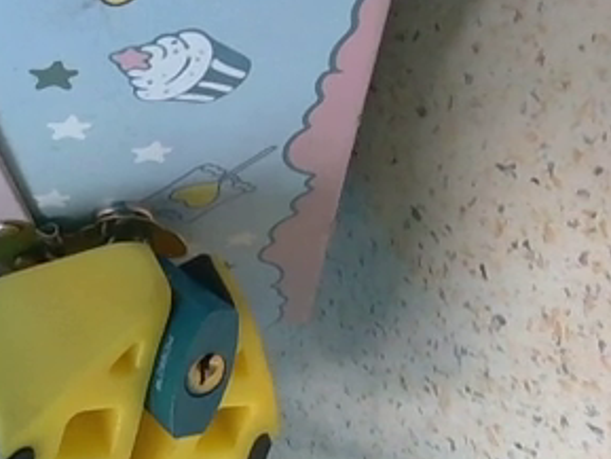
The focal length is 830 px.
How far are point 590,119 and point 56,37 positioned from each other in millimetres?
96

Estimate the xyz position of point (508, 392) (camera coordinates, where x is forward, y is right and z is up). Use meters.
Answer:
(0.191, 0.046, -0.037)

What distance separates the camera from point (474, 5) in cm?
18.0

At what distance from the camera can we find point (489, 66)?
179mm

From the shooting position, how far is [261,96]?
0.428 ft

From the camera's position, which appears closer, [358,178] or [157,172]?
[157,172]

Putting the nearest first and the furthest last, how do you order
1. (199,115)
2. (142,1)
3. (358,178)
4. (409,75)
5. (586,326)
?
(142,1), (199,115), (586,326), (409,75), (358,178)

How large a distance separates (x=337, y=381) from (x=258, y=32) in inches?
7.14

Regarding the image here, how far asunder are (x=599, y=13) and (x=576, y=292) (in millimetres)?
52

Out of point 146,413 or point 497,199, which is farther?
point 497,199

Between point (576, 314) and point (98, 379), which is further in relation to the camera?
point (576, 314)

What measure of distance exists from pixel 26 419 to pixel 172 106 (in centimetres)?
5.4

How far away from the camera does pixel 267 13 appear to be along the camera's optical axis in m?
0.116

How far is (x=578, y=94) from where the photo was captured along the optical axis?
0.513 feet

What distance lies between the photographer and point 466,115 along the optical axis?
0.621 ft

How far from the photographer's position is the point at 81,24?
110mm

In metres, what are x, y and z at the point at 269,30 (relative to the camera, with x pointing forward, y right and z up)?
(0.119, -0.005, 0.028)

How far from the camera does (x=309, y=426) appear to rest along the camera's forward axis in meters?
0.312

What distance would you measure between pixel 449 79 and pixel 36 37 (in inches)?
4.24

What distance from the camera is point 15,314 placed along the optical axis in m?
0.138

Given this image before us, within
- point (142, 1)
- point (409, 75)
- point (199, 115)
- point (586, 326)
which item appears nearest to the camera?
point (142, 1)

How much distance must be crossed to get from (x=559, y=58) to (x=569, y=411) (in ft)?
0.231

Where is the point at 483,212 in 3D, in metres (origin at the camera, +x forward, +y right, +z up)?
(0.189, 0.039, 0.004)
